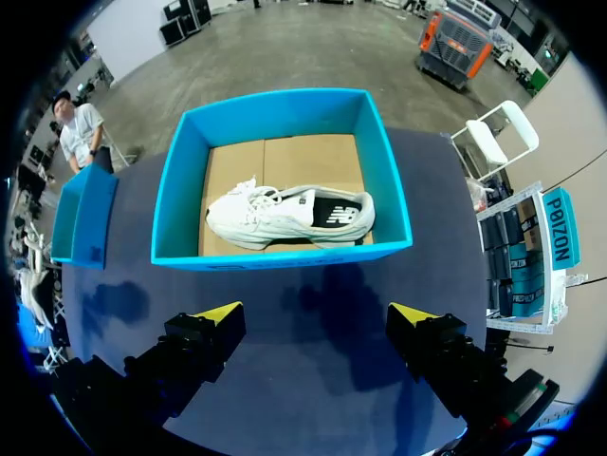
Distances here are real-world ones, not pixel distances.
Q1. dist the spot at pixel (307, 91) to the spot at pixel (476, 199)? Reply in plain English.
A1. The segment joining the spot at pixel (307, 91) and the spot at pixel (476, 199) has a length of 1.395 m.

Q2. Who is nearer to the camera, the spot at pixel (416, 187) or the spot at pixel (307, 91)? Reply in plain English.
A2. For the spot at pixel (416, 187) versus the spot at pixel (307, 91), closer to the camera is the spot at pixel (307, 91).

Q3. Which has the larger depth value, the spot at pixel (403, 231) or the spot at pixel (155, 310)? Reply in plain English.
A3. Of the spot at pixel (403, 231) and the spot at pixel (155, 310), the one farther from the camera is the spot at pixel (155, 310).

Q4. When you look at this picture and think about how far things are from the camera, which would you say is nearer, the spot at pixel (476, 199) or the spot at pixel (304, 387)? Reply in plain English.
A4. Depth-wise, of the spot at pixel (476, 199) and the spot at pixel (304, 387), the nearer is the spot at pixel (304, 387).

